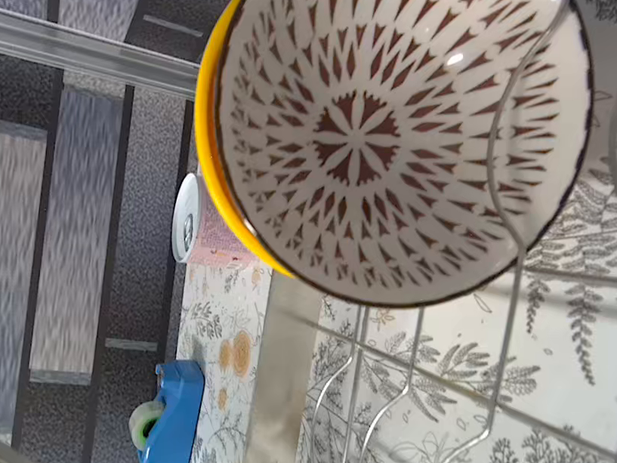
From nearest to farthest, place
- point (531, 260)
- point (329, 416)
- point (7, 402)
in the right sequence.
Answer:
point (531, 260) → point (329, 416) → point (7, 402)

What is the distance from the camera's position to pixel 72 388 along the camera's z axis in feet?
1.983

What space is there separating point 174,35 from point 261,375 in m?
0.479

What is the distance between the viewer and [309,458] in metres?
0.327

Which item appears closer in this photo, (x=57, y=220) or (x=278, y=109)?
(x=278, y=109)

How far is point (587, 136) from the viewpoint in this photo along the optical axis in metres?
0.181

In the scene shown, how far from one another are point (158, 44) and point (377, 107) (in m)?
0.504

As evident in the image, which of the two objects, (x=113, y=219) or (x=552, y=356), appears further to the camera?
(x=113, y=219)

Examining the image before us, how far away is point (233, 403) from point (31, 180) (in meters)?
0.385

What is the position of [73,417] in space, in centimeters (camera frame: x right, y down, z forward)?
(-30.9, 22.9, 60.3)

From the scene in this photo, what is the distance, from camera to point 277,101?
195 millimetres

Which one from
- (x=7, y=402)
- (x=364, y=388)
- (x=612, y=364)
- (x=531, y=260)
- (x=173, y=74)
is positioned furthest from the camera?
(x=173, y=74)

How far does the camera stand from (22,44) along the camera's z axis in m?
0.575

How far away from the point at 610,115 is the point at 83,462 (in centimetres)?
64.7

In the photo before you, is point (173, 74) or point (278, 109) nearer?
point (278, 109)

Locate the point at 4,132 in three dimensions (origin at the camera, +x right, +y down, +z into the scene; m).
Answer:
(-0.380, -0.119, 0.585)

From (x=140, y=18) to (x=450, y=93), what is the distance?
1.573 feet

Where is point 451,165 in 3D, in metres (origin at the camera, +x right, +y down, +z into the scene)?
(0.049, -0.021, 0.207)

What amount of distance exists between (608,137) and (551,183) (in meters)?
0.040

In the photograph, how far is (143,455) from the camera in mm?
513

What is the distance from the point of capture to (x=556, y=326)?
0.209 meters

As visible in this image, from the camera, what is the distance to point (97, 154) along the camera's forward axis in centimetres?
64.4

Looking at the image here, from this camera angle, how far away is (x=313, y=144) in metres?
0.208
